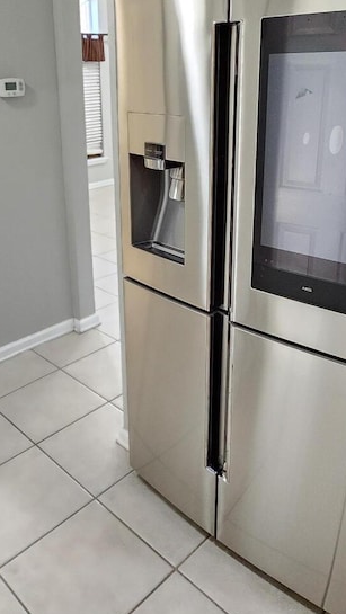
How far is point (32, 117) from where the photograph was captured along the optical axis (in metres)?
2.67

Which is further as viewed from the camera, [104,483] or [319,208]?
[104,483]

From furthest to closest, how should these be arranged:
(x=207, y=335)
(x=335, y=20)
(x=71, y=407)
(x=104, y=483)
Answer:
(x=71, y=407), (x=104, y=483), (x=207, y=335), (x=335, y=20)

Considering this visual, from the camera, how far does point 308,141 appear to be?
4.18ft

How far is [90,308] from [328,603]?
2122 mm

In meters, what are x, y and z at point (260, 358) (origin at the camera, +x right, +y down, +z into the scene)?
(0.25, 0.14, 1.57)

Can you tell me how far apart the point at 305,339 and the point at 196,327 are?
380mm

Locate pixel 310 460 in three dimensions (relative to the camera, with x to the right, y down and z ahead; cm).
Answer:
(38, 41, 158)

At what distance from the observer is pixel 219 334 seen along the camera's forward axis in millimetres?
1690

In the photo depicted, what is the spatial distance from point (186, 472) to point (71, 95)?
205 centimetres

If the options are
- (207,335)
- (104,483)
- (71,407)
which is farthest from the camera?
(71,407)

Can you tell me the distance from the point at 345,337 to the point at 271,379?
29cm

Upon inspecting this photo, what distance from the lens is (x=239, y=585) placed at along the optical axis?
1.89m

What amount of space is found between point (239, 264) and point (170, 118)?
477 millimetres

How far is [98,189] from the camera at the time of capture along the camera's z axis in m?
6.73

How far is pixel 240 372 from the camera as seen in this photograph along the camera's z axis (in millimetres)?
1643

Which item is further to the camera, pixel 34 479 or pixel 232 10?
pixel 34 479

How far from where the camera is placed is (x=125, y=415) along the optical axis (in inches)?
92.9

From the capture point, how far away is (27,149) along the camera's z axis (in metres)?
2.72

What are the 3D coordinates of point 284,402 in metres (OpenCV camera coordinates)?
(0.31, 0.26, 1.57)

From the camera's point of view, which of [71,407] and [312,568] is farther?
[71,407]

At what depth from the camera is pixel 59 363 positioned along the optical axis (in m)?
3.03

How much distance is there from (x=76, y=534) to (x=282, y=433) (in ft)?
3.01
